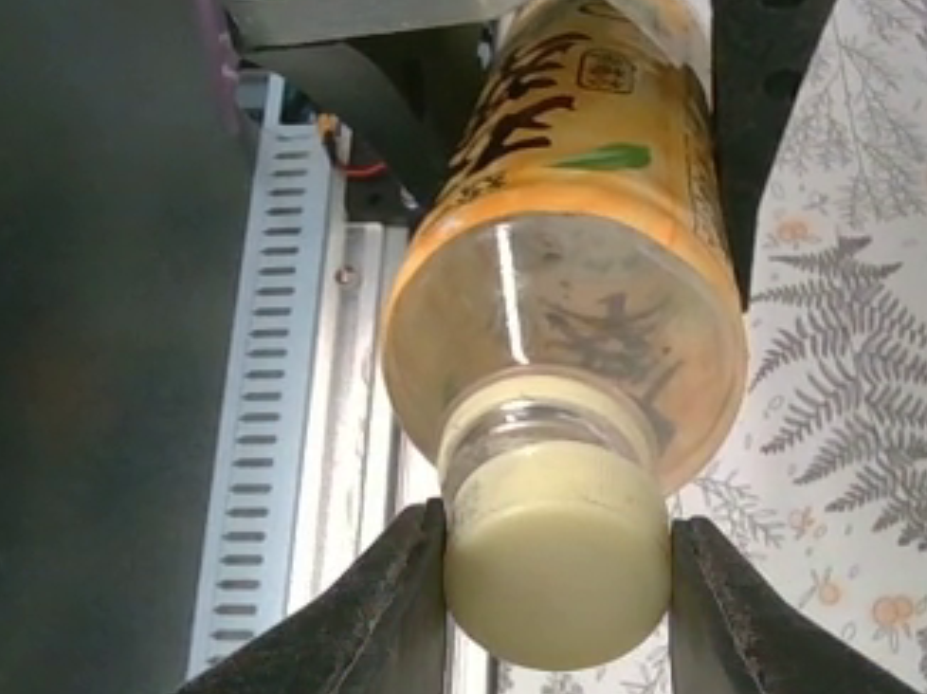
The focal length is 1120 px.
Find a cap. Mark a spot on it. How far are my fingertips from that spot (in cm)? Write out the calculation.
Where the fingertips would meet: pixel (561, 538), depth: about 14.9 cm
Cap: pixel (558, 524), depth: about 13.4 cm
Forward = object depth - fingertip depth = 13.4 - 14.9 = -1.5 cm
Right of the fingertips: about 0.0 cm
Down from the fingertips: about -0.3 cm
Total distance = sqrt(forward^2 + right^2 + down^2) = sqrt((-1.5)^2 + 0.0^2 + (-0.3)^2) = 1.5 cm
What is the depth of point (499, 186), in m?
0.173
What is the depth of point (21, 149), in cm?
58.4
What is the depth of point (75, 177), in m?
0.575
